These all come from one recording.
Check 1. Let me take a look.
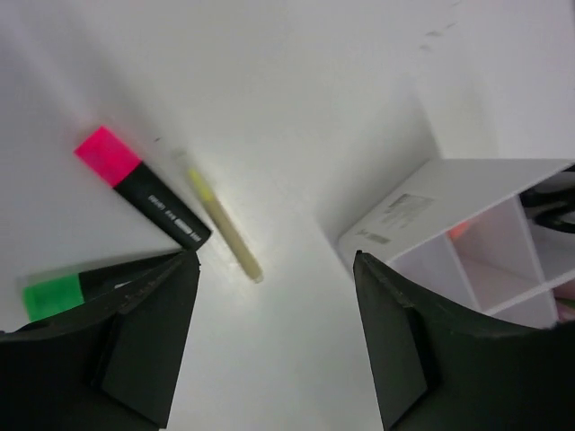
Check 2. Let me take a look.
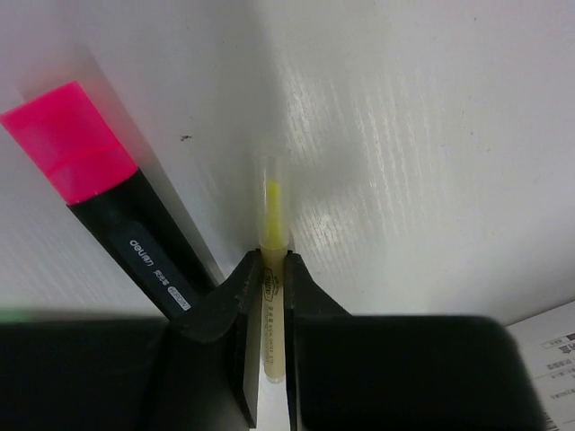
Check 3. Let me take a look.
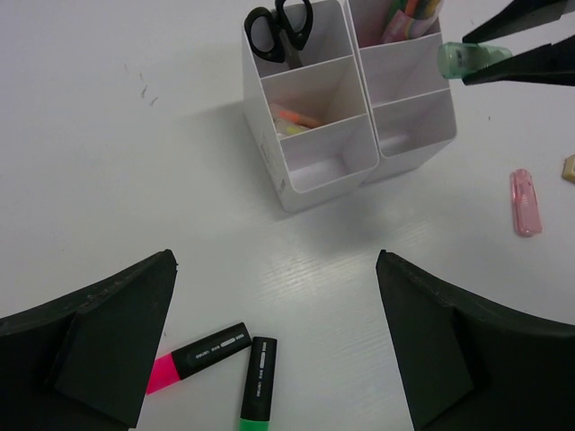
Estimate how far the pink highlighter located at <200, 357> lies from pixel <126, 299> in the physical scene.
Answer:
Around 0.249 meters.
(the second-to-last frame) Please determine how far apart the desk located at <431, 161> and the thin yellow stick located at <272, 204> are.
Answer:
It's about 0.067 meters.
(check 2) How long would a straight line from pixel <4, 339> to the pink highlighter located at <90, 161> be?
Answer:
Estimated: 0.090 meters.
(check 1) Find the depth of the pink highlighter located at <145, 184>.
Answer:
I'd say 0.237 meters.
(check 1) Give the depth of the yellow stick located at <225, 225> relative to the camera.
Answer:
Roughly 0.278 meters from the viewpoint.
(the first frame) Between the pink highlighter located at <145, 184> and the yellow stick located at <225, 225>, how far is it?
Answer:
Looks like 0.069 meters.
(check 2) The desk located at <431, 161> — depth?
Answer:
The camera is 0.144 meters from the desk located at <431, 161>.
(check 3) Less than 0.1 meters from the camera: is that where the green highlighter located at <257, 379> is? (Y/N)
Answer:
N
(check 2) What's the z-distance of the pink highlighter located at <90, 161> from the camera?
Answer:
It's roughly 0.110 meters from the lens.
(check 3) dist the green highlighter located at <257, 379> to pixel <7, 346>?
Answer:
Somewhere around 0.299 meters.
